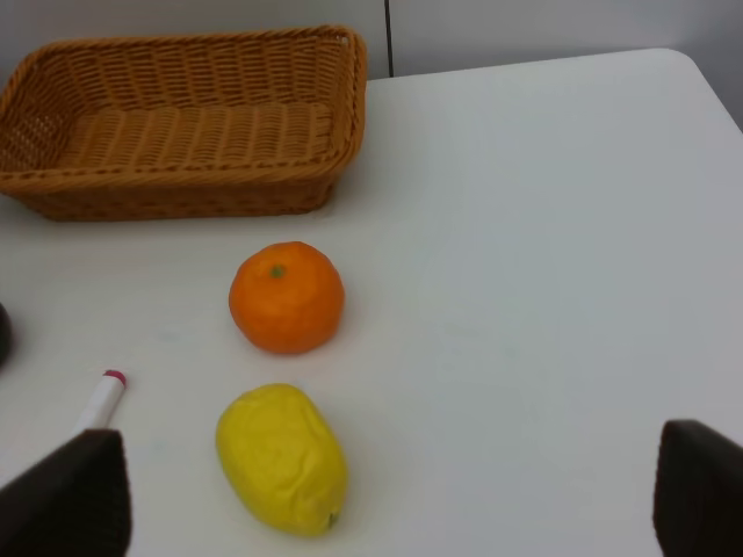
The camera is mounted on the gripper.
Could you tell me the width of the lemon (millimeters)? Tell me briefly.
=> I'd say 55 mm.
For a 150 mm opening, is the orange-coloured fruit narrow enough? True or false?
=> True.
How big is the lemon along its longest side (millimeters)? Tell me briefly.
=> Looks like 82 mm.
